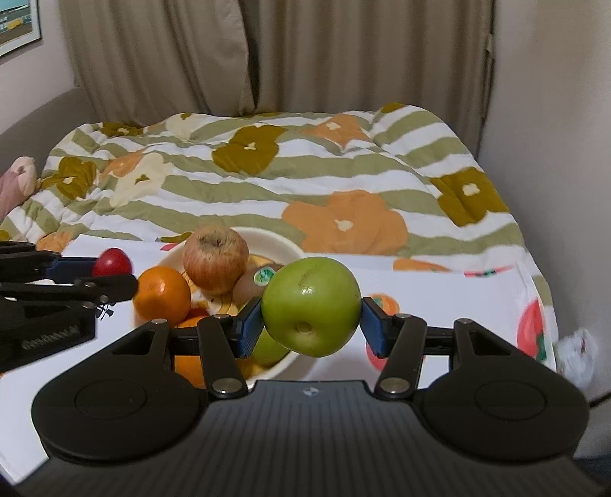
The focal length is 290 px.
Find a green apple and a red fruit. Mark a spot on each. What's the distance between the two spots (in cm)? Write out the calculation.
Green apple: pixel (310, 302), depth ≈ 11.5 cm
Red fruit: pixel (113, 261), depth ≈ 16.0 cm
Offset in the image plane ≈ 13.4 cm
Depth offset = 16.0 - 11.5 = 4.5 cm
Straight-line distance = sqrt(offset in the image plane^2 + depth offset^2) = sqrt(13.4^2 + 4.5^2) = 14.1 cm
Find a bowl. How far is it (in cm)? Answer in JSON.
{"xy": [266, 246], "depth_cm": 32.5}
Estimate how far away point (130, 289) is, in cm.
15.4
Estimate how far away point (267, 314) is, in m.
0.124
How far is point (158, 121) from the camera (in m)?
1.323
